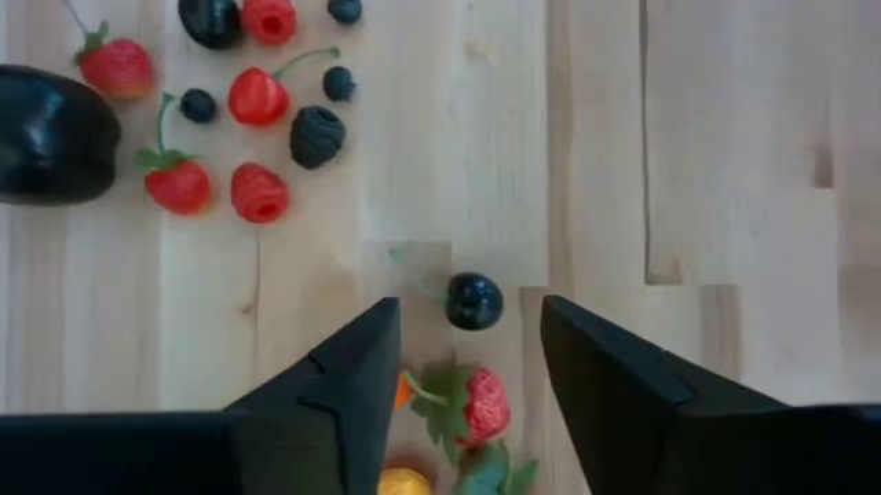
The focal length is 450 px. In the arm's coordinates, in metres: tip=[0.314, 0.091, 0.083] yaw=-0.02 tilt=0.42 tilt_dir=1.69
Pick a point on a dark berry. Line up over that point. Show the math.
Dark berry: pixel (475, 301)
Going straight down, the gripper lands at: (476, 302)
Gap right in the picture ≈ -0.001 m
Gap up in the picture ≈ 0.001 m
Picture right, in the arm's axes = (cos(yaw), sin(yaw)) = (cos(-0.02), sin(-0.02)) = (1.000, -0.020)
Picture up, in the arm's axes = (-sin(yaw), cos(yaw)) = (0.020, 1.000)
Move = gap right * picture right + gap up * picture up = -0.001 * (1.000, -0.020) + 0.001 * (0.020, 1.000) = (-0.001, 0.001) m
Target = tip + move = (0.314, 0.091) + (-0.001, 0.001) = (0.313, 0.092) m
Length of the move = sqrt((-0.001)^2 + 0.001^2) = 0.001 m
Lined up already (within 0.02 m)? 0.001 < 0.02, so yes
